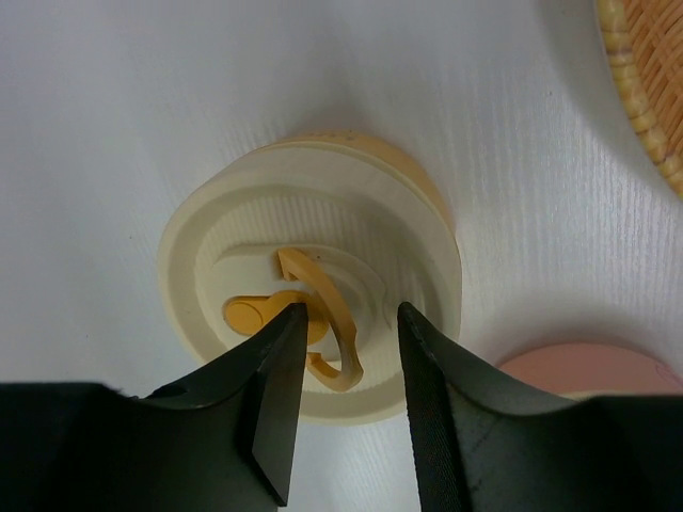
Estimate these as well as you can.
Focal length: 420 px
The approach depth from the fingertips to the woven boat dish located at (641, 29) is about 5.5 centimeters.
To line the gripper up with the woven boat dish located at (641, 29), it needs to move 8.9 centimeters to the right.
